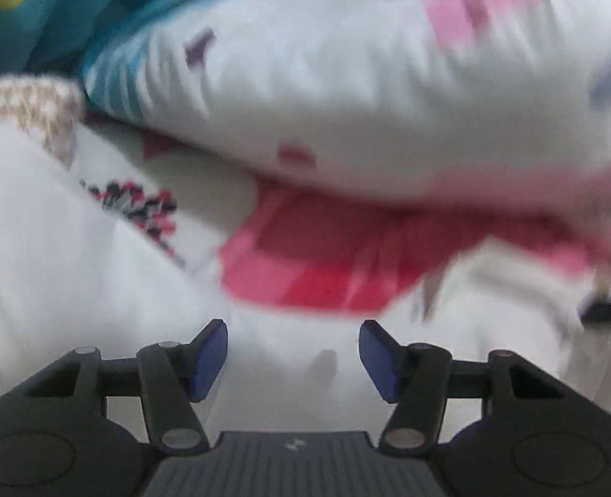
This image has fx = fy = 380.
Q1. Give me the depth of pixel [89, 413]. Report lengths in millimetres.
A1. 63 mm

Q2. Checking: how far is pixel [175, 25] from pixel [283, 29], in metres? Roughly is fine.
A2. 0.08 m

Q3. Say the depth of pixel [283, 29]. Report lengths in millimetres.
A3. 191 mm

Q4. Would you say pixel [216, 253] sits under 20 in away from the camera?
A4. yep

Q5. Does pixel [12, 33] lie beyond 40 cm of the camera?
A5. nope

